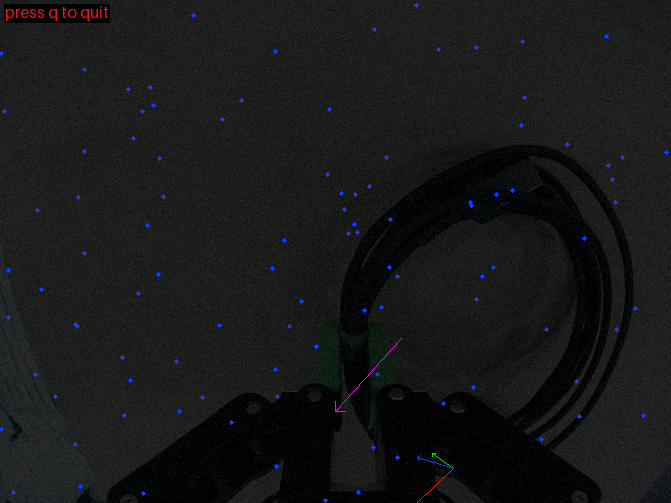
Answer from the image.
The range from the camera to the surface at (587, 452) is twenty-one centimetres.
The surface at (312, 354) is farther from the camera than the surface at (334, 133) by four centimetres.
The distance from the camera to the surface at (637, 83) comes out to thirteen centimetres.
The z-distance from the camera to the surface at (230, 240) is sixteen centimetres.
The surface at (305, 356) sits eighteen centimetres from the camera.
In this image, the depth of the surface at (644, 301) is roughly seventeen centimetres.
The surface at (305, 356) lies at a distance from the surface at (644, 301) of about twenty centimetres.
